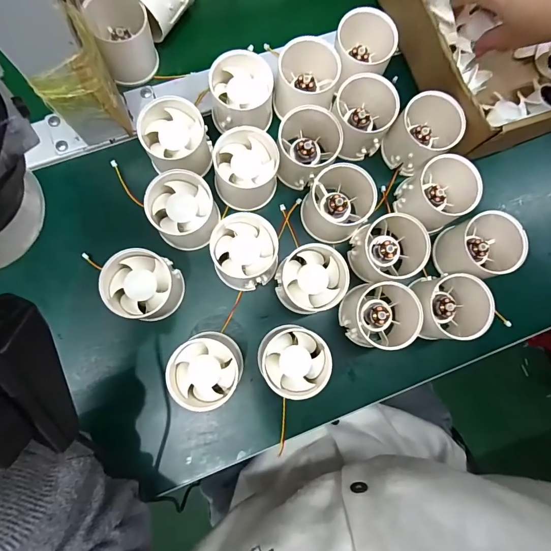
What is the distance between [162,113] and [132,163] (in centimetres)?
6.3

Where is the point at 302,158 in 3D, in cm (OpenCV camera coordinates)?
(2.3, -10.1, 32.0)

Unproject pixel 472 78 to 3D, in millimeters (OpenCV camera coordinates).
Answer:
(172, -173, 325)

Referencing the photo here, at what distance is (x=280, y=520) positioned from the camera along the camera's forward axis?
0.26 meters

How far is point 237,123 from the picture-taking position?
317mm

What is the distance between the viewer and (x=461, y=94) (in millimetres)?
300

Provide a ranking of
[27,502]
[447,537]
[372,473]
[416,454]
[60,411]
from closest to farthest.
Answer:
1. [60,411]
2. [27,502]
3. [447,537]
4. [372,473]
5. [416,454]

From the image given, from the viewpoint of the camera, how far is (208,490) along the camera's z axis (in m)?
0.49

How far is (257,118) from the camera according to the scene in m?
0.32

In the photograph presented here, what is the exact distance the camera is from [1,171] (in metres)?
0.12

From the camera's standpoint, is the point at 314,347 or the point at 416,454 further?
the point at 416,454

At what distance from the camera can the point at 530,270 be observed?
354 mm

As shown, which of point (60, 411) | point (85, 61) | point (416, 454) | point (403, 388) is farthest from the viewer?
point (416, 454)

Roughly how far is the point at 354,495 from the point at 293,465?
0.16 metres

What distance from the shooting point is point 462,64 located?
0.34m

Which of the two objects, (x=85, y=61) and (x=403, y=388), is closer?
(x=85, y=61)

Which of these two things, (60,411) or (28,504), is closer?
(60,411)

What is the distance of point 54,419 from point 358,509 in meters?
0.21

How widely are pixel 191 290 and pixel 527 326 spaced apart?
1.002 ft

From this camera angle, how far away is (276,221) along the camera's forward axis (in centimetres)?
33.8

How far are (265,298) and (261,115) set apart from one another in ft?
0.52

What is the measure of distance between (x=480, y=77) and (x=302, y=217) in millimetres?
197

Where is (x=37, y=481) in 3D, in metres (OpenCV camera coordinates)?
(-0.124, 0.107, 0.194)
